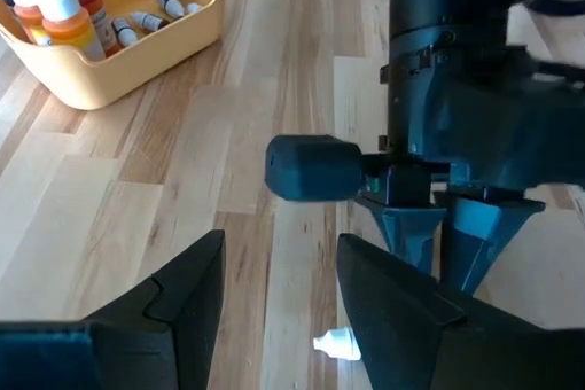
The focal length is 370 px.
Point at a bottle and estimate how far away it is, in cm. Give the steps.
Location: (67, 22)
Edges: (45, 29), (88, 11)
Span in the image = √((88 - 45)² + (29 - 11)²) = 47 px
True span ≈ 3.4 cm
Depth = focal length · true span / span in the image = 370 · 3.4 / 47 = 26.8 cm
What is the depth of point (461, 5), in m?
0.16
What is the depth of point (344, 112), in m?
0.33
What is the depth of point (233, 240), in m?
0.26
